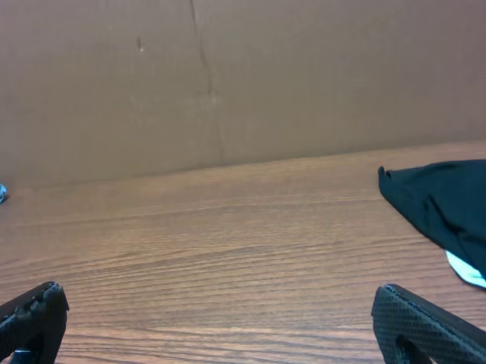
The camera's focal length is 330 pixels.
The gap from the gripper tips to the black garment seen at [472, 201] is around four hundred five millimetres.
